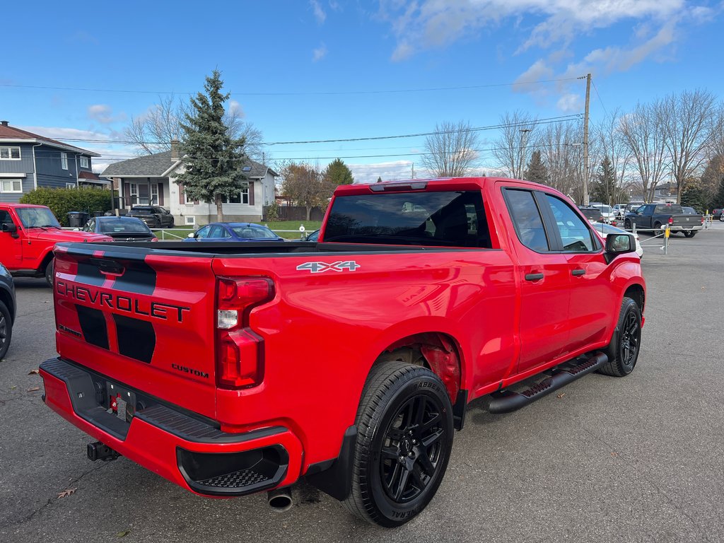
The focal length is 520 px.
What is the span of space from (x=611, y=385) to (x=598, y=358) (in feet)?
2.06

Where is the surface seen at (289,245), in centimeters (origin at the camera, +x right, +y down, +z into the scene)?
(-64, -23, 457)

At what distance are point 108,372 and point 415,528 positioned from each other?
1906 mm

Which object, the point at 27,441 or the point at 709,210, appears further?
the point at 709,210

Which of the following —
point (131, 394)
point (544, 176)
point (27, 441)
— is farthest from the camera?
point (544, 176)

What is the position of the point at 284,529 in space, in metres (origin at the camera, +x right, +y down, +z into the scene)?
(-0.43, 1.42, 2.84)

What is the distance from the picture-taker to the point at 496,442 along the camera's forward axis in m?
3.98

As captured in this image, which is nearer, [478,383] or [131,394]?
[131,394]

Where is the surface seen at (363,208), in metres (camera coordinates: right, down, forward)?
(0.01, -0.54, 4.38)

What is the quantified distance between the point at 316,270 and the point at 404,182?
2.00 meters

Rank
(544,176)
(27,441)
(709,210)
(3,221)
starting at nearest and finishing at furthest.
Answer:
(27,441), (3,221), (544,176), (709,210)

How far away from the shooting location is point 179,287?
2.28 metres

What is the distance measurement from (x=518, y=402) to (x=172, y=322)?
256 cm

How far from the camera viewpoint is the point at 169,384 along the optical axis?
7.93 feet

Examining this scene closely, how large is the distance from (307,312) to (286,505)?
968 millimetres

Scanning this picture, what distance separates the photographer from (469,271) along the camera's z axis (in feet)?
10.5

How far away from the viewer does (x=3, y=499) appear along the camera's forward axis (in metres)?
3.09

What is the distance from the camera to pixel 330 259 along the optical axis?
2.37 meters

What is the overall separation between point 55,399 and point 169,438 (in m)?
1.28

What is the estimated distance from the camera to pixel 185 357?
2.30m

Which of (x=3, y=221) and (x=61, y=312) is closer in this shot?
(x=61, y=312)

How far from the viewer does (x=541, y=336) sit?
3.94 m

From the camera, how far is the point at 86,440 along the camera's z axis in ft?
12.9
